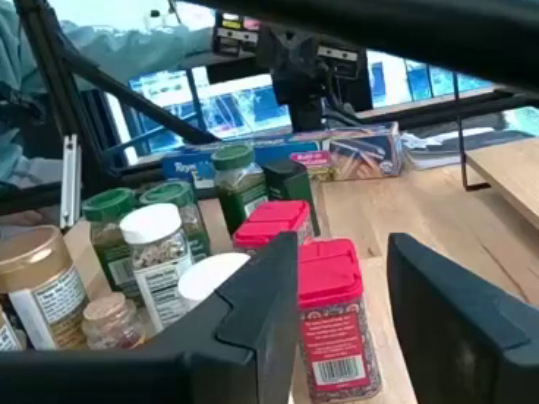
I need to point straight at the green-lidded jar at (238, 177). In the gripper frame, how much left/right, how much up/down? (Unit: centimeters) Left 7.3 centimeters, down 11.4 centimeters
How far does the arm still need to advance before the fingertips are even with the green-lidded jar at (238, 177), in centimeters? 33.9 centimeters
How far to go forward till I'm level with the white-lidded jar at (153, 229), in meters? 0.210 meters
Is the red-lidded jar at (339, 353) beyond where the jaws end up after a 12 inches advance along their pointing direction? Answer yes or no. No
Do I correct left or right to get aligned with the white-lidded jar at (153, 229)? Left
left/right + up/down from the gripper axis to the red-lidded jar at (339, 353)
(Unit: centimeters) Right 1.2 centimeters, down 14.4 centimeters
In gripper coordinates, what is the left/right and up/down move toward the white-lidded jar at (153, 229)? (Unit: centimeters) Left 11.8 centimeters, down 10.4 centimeters
